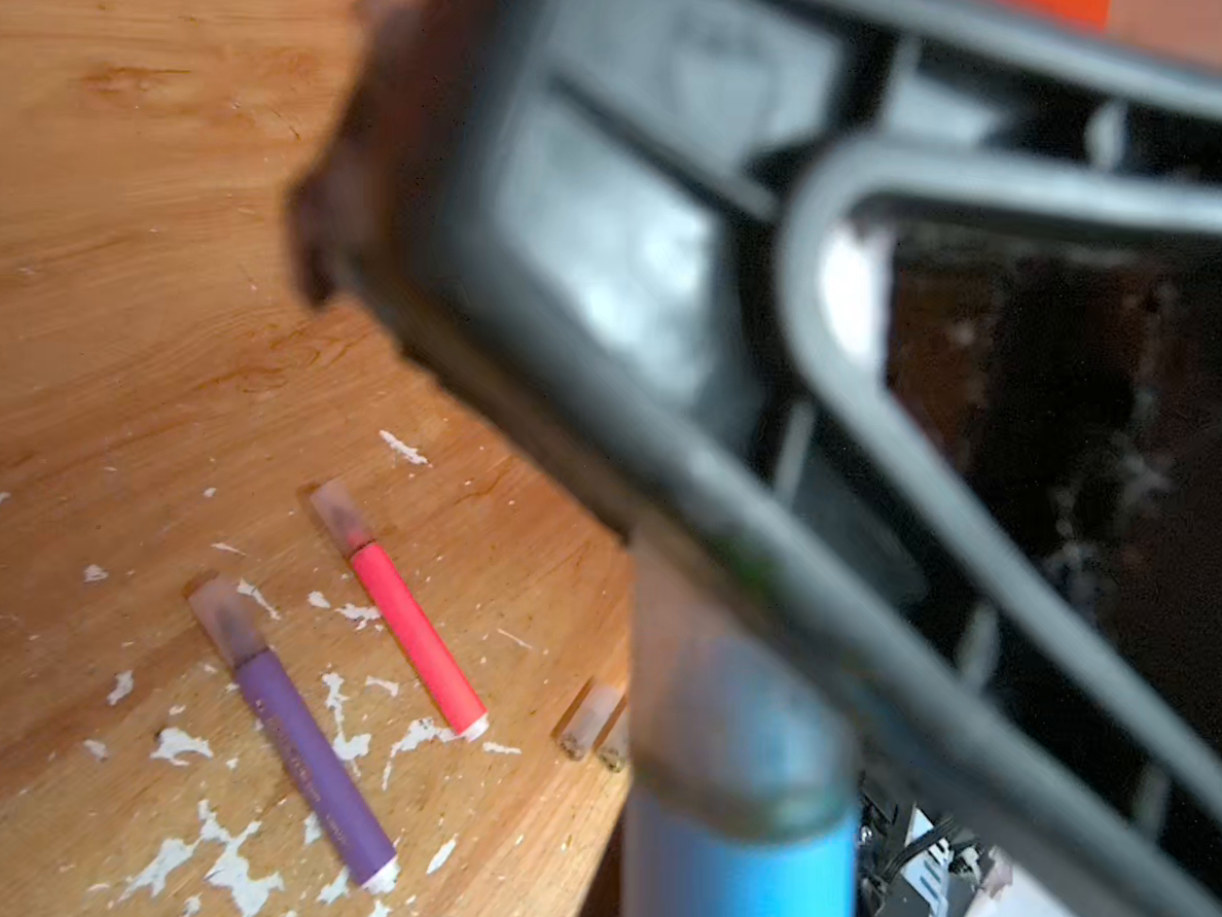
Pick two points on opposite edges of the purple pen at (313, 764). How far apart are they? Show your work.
Physical size ≈ 13.2 cm
Opposite edges: (203, 580), (380, 875)
Apparent size = √((380 − 203)² + (875 − 580)²) = 344 px
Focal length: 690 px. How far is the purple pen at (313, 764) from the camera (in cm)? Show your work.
Depth = focal length × physical size / apparent size = 690 × 13.2 / 344 = 26.5 cm
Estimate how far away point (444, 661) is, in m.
0.32
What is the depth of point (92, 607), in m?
0.27
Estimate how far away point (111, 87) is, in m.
0.39
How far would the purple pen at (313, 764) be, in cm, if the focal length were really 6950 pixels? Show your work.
Depth = focal length × physical size / apparent size = 6950 × 13.2 / 344 = 266.7 cm
